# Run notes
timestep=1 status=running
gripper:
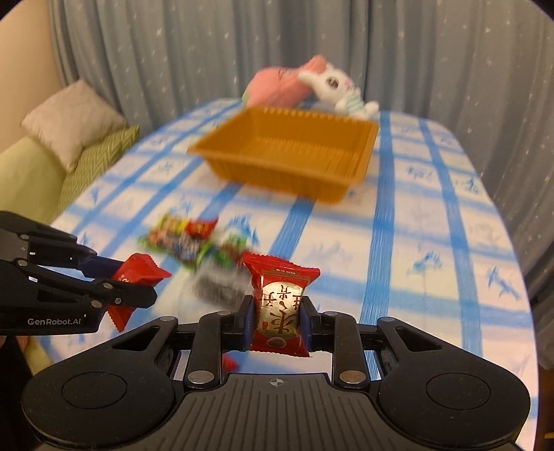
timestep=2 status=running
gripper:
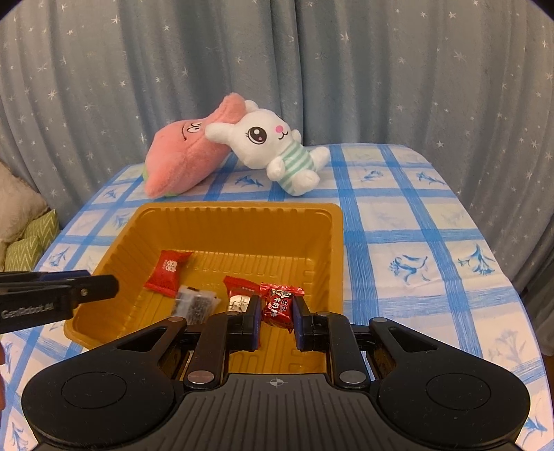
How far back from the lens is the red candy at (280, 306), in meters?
Approx. 0.136 m

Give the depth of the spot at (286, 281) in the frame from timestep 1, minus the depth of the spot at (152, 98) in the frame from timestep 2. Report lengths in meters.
-0.437 m

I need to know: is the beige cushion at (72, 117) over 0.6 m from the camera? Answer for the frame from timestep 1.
Yes

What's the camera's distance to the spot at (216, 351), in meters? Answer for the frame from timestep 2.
Approx. 0.068 m

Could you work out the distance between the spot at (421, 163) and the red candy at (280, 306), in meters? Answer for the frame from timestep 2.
Approx. 0.510 m

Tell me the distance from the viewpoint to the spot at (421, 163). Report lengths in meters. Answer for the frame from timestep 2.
Approx. 0.483 m

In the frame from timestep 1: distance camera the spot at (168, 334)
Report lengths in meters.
Approx. 0.075 m

